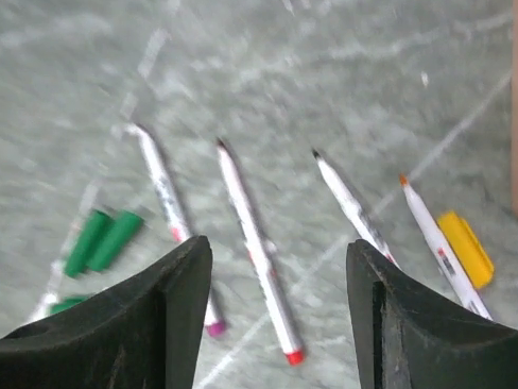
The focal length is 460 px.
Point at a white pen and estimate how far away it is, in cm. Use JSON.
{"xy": [276, 303], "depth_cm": 25.9}
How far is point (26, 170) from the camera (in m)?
0.294
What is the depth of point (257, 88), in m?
0.276
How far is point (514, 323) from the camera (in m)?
0.247
